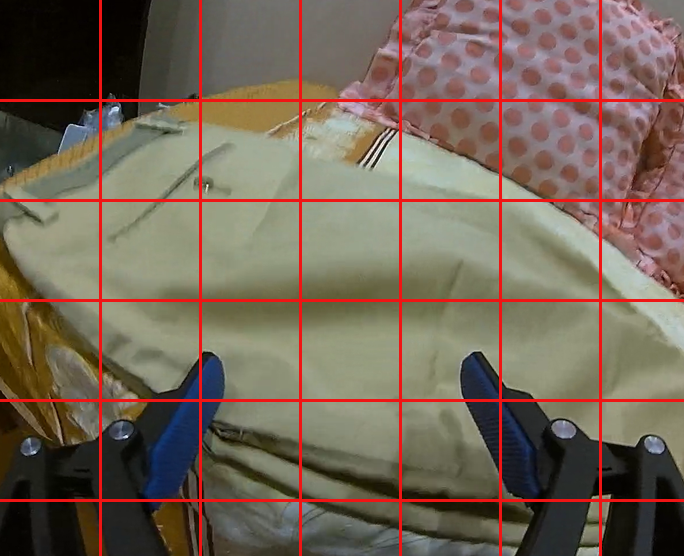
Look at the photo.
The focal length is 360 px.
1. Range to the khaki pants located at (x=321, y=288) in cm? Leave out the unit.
15.5
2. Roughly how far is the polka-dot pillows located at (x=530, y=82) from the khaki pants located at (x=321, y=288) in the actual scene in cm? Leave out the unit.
45.6
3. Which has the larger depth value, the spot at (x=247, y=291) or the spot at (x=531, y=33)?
spot at (x=531, y=33)
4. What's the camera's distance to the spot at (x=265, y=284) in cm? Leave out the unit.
14.6
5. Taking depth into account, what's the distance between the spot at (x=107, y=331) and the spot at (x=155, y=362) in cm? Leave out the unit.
2.4
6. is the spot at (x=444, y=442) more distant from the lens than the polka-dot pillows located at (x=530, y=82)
No
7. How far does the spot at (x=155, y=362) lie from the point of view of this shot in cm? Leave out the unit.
11.3
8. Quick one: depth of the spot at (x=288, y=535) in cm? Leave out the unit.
10.8
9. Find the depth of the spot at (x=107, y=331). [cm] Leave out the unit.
11.2
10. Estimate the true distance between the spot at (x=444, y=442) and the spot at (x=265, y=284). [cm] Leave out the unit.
9.6
